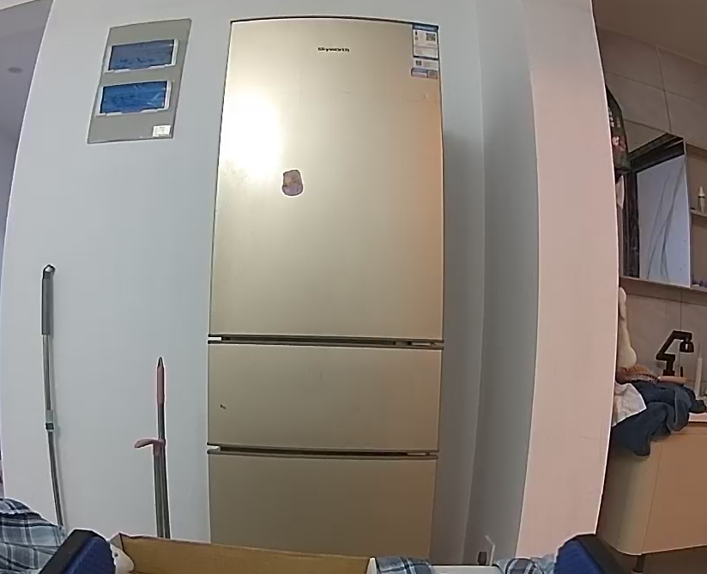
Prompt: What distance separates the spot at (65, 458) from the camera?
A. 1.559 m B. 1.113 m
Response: A

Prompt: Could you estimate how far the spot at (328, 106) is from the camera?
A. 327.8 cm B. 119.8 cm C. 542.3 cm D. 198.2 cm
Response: B

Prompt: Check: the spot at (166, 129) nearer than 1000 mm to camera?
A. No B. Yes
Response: A

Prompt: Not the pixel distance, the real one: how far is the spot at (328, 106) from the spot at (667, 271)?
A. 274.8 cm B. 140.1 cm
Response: B

